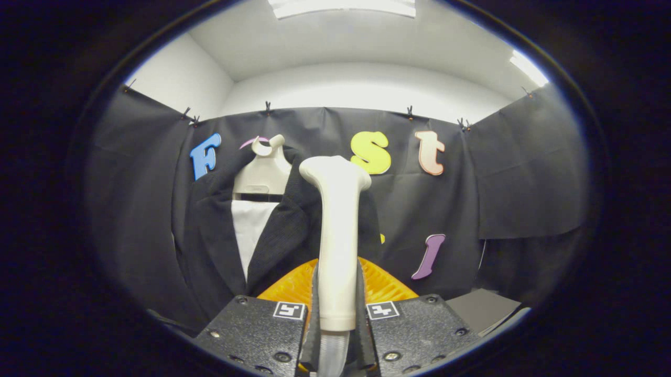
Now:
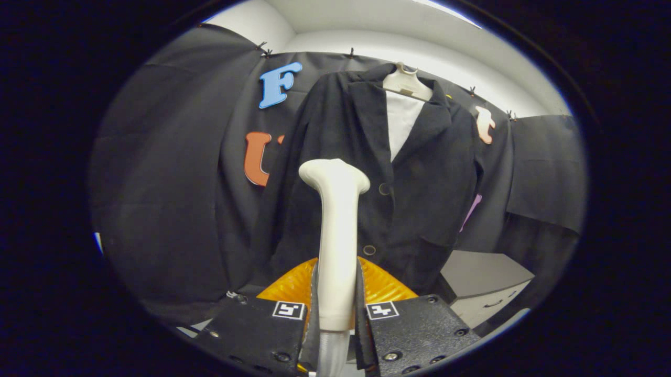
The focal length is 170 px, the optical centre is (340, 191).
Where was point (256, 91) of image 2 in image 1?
[189, 172]
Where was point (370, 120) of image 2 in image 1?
[217, 250]
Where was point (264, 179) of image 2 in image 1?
hidden
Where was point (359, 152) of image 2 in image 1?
[220, 281]
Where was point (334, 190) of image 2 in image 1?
moved
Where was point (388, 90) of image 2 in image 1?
[236, 197]
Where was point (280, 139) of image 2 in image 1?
hidden
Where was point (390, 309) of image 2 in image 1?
on the gripper
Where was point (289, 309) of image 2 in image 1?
on the gripper
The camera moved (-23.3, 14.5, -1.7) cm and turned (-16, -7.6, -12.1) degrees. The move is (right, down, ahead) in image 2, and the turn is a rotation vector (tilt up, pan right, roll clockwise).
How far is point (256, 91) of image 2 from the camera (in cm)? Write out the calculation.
Same point in image 1: (189, 172)
Lens distortion: too large to triangulate
Depth: about 67.7 cm
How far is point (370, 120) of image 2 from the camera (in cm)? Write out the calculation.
Same point in image 1: (217, 250)
Lens distortion: too large to triangulate
Depth: about 25.9 cm
